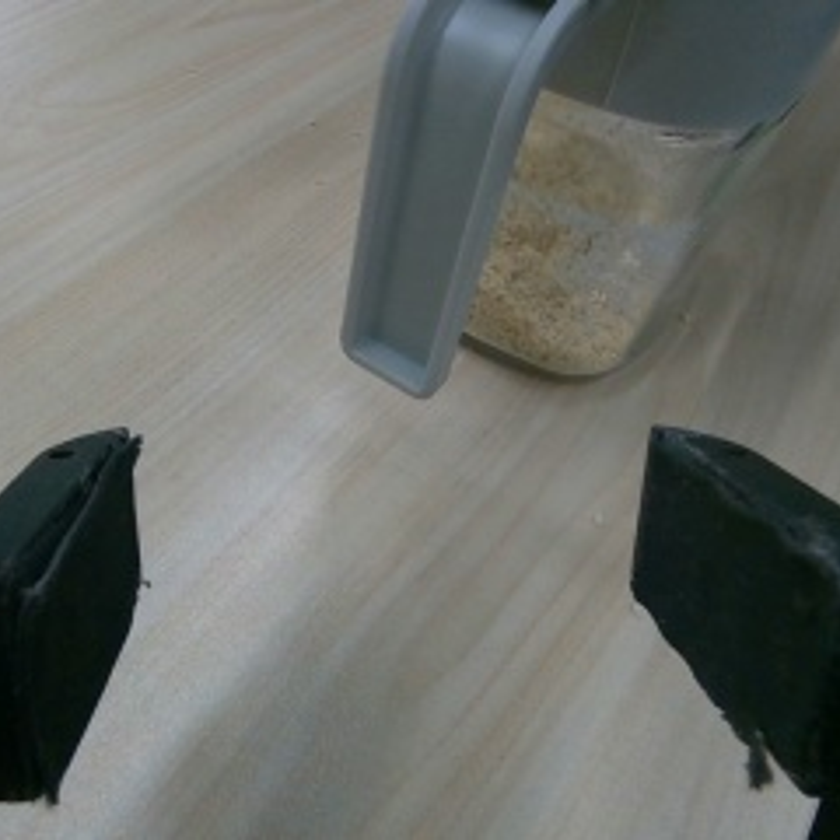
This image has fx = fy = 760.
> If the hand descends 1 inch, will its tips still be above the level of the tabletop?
Yes
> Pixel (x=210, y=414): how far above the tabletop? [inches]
0.0 inches
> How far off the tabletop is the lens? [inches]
5.4 inches
